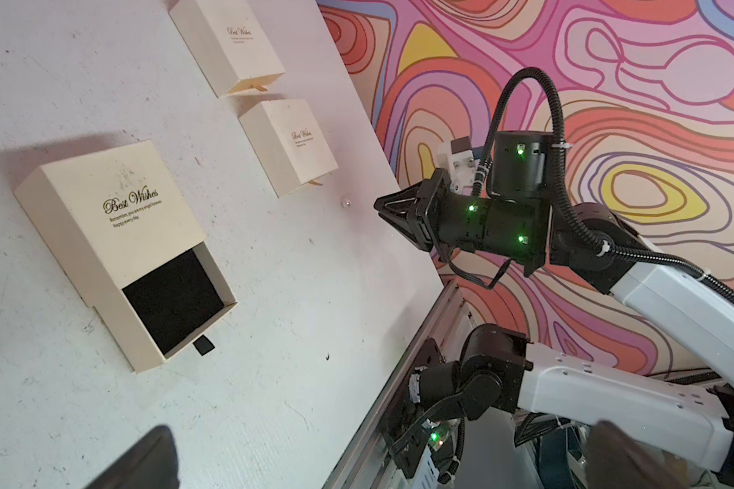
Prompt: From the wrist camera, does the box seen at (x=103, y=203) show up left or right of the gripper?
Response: left

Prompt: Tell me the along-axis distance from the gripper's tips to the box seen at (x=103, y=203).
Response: 16.8 centimeters

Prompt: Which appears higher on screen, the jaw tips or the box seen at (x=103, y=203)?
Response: the box seen at (x=103, y=203)

